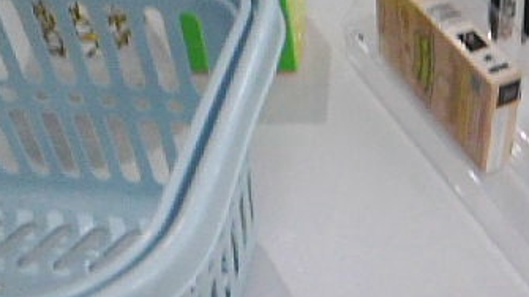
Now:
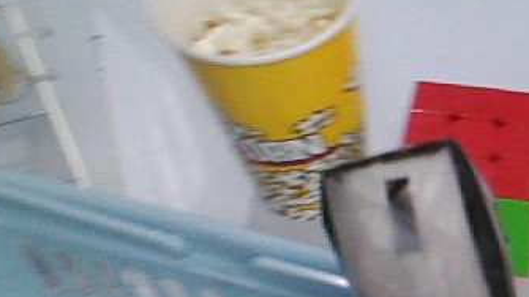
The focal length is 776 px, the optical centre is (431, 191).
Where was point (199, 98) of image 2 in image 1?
out of view
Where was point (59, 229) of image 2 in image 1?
out of view
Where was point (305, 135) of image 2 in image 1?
out of view
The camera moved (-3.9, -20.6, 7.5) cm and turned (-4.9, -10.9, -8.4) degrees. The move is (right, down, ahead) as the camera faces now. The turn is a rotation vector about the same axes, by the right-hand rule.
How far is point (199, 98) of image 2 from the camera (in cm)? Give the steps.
Same point in image 1: out of view, so can't triangulate
Depth ≈ 63.5 cm
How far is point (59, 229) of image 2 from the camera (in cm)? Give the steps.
Same point in image 1: out of view, so can't triangulate
Depth ≈ 35.2 cm
